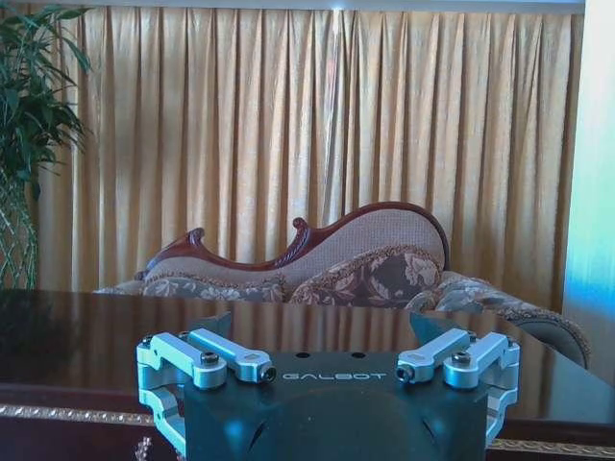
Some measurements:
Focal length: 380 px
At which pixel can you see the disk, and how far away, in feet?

I can't tell, because I don't see any disk.

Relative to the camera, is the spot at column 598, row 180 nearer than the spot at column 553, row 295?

yes

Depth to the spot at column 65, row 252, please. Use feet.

8.7 feet

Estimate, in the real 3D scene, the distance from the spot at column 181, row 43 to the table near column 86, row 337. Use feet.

8.1 feet

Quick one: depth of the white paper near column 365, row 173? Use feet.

This image doesn't seem to have a white paper in it.

